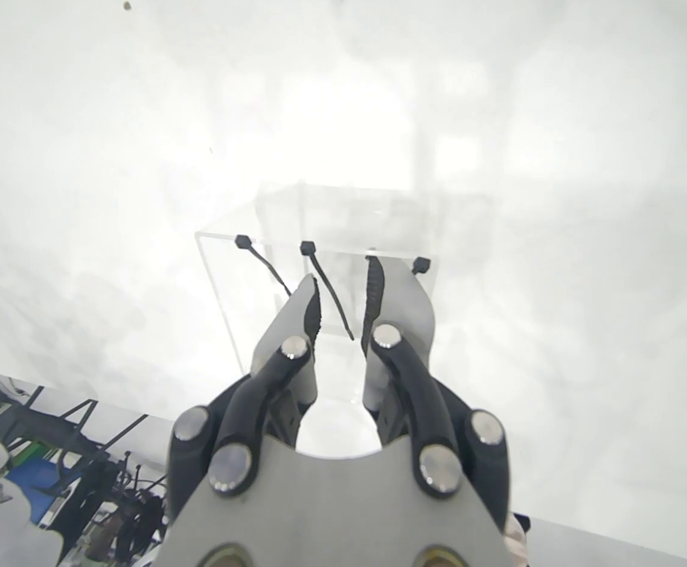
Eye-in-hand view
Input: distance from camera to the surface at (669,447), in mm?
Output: 151 mm.
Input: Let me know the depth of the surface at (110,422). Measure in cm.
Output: 280.6 cm.
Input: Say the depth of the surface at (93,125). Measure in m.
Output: 0.139 m.
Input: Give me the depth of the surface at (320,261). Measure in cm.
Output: 15.2 cm.
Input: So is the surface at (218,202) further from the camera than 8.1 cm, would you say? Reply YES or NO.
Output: YES.
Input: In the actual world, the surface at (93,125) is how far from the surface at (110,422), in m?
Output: 3.713 m.
